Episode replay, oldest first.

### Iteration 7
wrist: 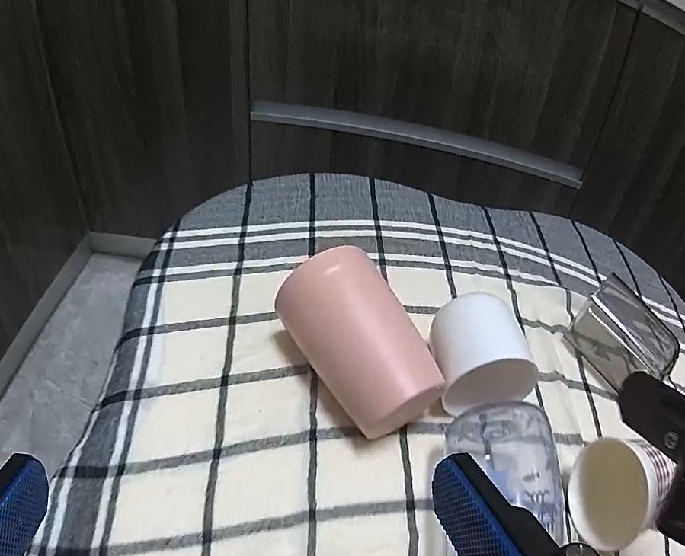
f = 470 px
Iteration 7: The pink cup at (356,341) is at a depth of two hundred sixty-eight millimetres.
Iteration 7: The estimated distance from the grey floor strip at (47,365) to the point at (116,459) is seven hundred twenty-one millimetres.

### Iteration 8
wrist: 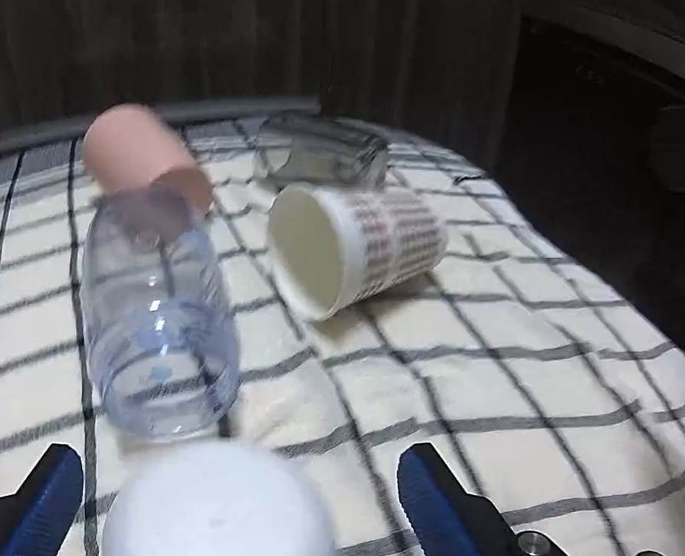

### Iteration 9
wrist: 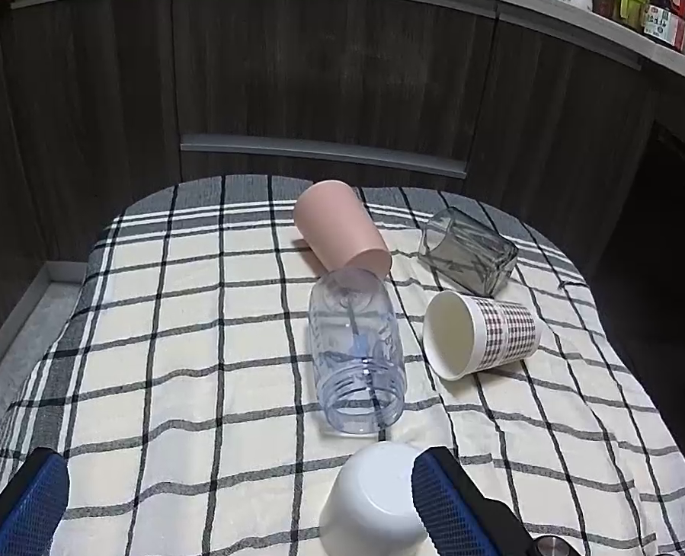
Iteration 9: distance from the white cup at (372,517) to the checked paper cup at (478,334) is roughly one hundred eighty-one millimetres
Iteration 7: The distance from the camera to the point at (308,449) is two hundred seventy-three millimetres.
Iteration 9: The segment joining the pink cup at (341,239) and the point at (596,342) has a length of three hundred five millimetres.
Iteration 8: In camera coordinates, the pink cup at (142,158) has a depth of two hundred eighty-nine millimetres.
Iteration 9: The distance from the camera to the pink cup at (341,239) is four hundred forty-three millimetres.
